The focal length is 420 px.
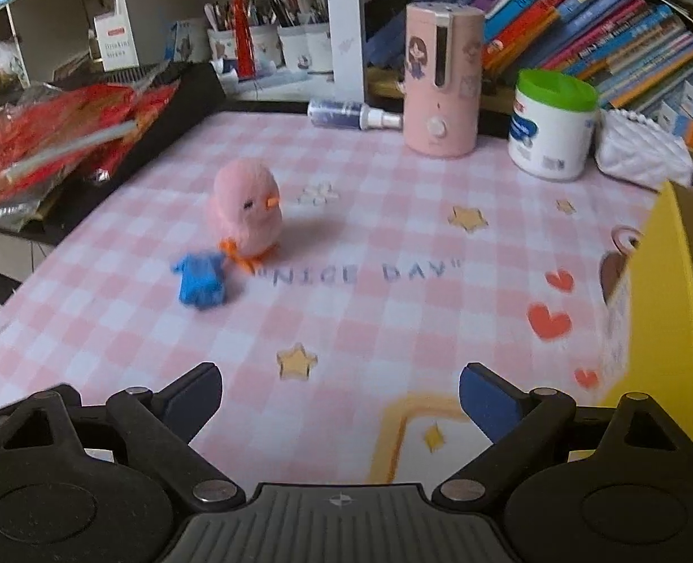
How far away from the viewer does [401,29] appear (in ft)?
1.657

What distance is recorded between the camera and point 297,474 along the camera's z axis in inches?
8.46

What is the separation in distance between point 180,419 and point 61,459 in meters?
0.047

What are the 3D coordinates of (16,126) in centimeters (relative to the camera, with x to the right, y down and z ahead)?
(-54.2, -25.1, 50.2)

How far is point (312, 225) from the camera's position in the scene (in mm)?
371

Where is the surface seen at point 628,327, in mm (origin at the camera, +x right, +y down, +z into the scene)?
(169, 29, 211)

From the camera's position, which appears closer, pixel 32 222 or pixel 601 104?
pixel 32 222

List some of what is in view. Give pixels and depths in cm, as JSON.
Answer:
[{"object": "green lid", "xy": [557, 90], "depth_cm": 38.2}, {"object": "bookshelf", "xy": [607, 23], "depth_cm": 39.9}, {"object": "small spray bottle", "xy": [353, 113], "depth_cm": 48.9}, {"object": "cartoon girl", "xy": [416, 57], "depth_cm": 38.5}, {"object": "yellow cardboard box", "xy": [675, 321], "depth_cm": 14.4}]

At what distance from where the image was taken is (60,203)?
40.2 cm

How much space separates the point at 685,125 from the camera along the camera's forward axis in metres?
0.403

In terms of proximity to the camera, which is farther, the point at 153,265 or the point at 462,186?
the point at 462,186

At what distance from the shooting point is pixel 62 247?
0.370 meters

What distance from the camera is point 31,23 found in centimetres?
64.8

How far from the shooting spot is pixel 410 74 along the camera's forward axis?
15.98 inches

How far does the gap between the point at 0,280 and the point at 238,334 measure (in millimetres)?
1104

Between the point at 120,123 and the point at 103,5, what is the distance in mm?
707

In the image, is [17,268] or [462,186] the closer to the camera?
[462,186]

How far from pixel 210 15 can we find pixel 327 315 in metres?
0.663
